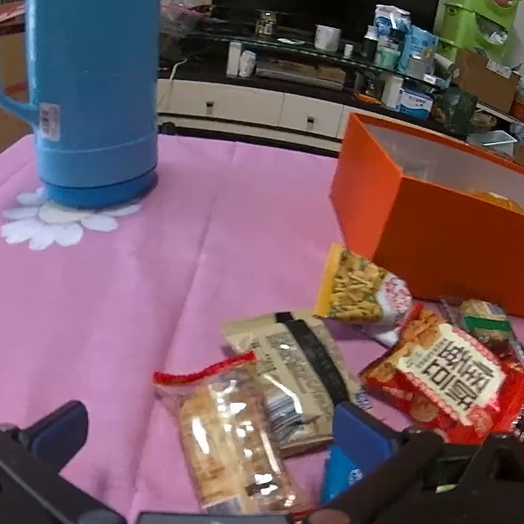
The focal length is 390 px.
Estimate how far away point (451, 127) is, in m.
1.29
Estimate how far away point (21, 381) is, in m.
0.22
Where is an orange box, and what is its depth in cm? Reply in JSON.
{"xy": [407, 208], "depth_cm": 24.9}
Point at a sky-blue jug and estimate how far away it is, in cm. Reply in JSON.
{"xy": [91, 13], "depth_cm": 23.9}
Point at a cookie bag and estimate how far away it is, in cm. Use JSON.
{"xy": [231, 453], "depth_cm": 17.8}
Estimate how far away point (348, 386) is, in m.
0.22
